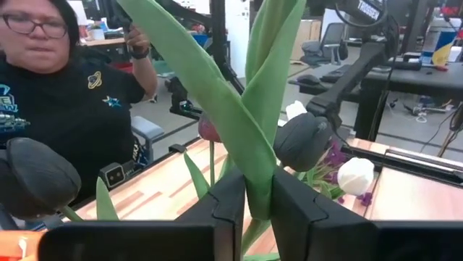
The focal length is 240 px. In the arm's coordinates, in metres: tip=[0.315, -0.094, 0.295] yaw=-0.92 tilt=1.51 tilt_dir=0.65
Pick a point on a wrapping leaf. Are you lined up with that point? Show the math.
Wrapping leaf: pixel (260, 190)
Where the gripper would land if lowered vertically: (255, 171)
Gap right in the picture ≈ 0.001 m
Gap up in the picture ≈ -0.016 m
Picture right, in the arm's axes = (cos(yaw), sin(yaw)) = (cos(-0.92), sin(-0.92)) = (0.606, -0.796)
Picture up, in the arm's axes = (-sin(yaw), cos(yaw)) = (0.796, 0.606)
Move = gap right * picture right + gap up * picture up = 0.001 * (0.606, -0.796) + (-0.016) * (0.796, 0.606) = (-0.012, -0.010) m
New position = tip + move = (0.315, -0.094) + (-0.012, -0.010) = (0.303, -0.104) m
Distance to move = sqrt((-0.012)^2 + (-0.010)^2) = 0.016 m
Lined up (within 0.02 m)? 0.016 < 0.02, so yes
